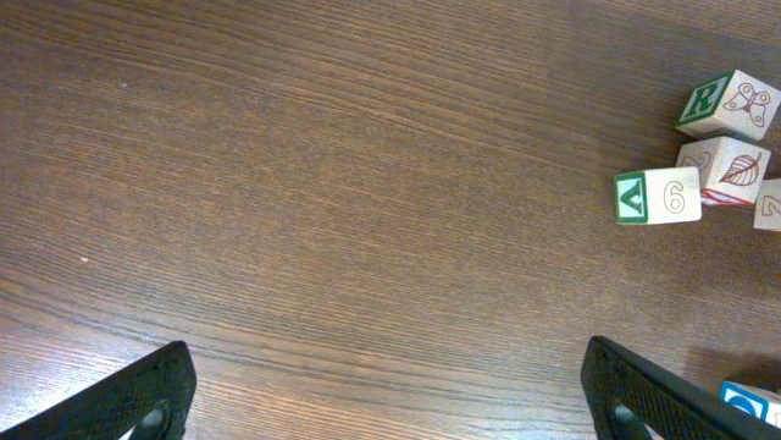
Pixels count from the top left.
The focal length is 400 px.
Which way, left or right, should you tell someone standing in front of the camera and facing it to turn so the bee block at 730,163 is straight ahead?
left
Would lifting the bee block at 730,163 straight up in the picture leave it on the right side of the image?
yes
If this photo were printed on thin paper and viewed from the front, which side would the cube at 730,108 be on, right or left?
right
